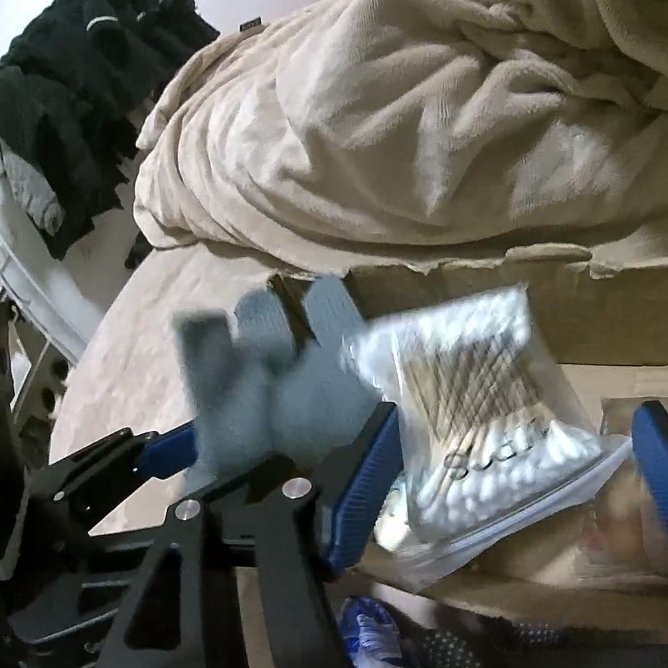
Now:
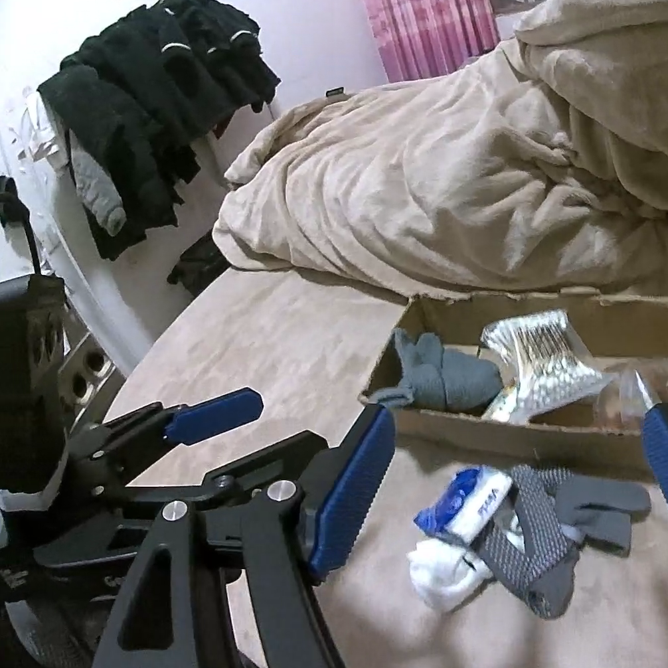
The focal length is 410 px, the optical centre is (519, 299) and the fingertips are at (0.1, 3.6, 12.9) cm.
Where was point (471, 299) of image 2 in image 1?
[350, 275]
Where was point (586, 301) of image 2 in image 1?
[560, 270]
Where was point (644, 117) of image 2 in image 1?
out of view
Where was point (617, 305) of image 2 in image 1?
[626, 276]
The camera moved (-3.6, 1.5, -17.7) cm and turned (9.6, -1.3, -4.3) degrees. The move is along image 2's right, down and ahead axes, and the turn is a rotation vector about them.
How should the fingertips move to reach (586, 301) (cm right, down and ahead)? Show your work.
Match in image 1: (560, 270)
Lens distortion: small
With the camera's turn undone = (560, 270) rotated by (-9.6, 1.3, 4.3) degrees = (569, 342)
Parallax in y = 342 - 301 = 41 px
Pixels from centre = 342 - 299 = 43 px
Depth = (focal length * move down - pixels from centre * move ahead) / parallax = (410 * 1.5 - 43 * (-17.7)) / 41 = (615 - (-761.1)) / 41 = 1376.1 / 41 = 33.6 cm
Right of the camera = (x - centre x) * depth / focal length = (586 - 519) * 33.6 / 410 = 5.5 cm
Down from the camera = (y - centre y) * depth / focal length = (301 - 299) * 33.6 / 410 = 0.2 cm
Offset = (right, down, depth) - fingertips = (5.5, 0.2, 33.6) - (0.1, 3.6, 12.9) = (5.4, -3.4, 20.7) cm
Between the fingers? no
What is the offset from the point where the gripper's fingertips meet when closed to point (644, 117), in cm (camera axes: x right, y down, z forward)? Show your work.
Match in image 1: out of view, so can't triangulate
Estimated depth: about 26.8 cm
Right of the camera: about 9.1 cm
Down from the camera: about -13.3 cm
Offset = (right, down, depth) - fingertips = (9.1, -13.3, 26.8) - (0.1, 3.6, 12.9) = (9.0, -16.9, 13.9) cm
Between the fingers? no
